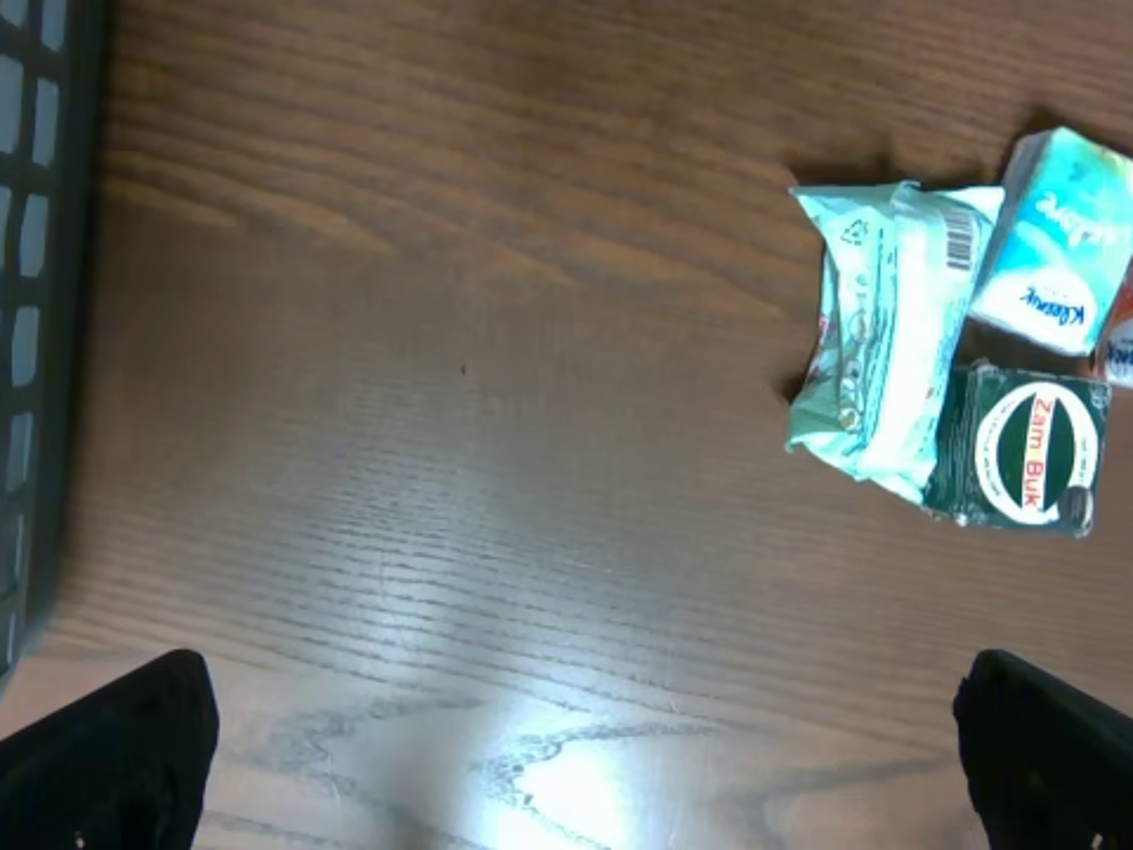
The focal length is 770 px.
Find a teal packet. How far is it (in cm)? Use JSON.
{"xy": [907, 234], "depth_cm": 27.7}
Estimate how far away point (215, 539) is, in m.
0.32
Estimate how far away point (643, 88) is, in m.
0.30
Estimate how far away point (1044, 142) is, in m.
0.29
